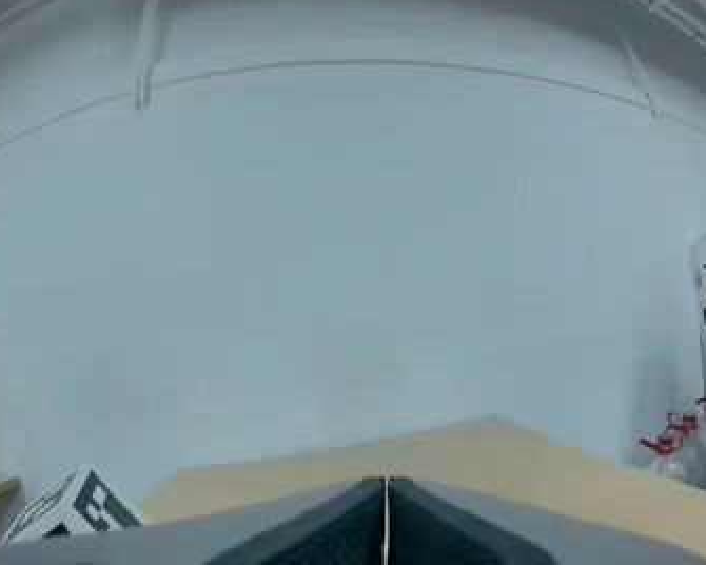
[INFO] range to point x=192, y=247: 1.009m.
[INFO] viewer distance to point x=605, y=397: 1.012m.
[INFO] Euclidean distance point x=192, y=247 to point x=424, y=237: 0.771m.
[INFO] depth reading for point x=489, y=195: 1.129m.
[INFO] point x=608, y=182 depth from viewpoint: 1.211m.
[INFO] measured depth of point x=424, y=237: 1.073m.
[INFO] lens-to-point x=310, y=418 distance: 0.929m.
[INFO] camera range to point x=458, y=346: 1.007m.
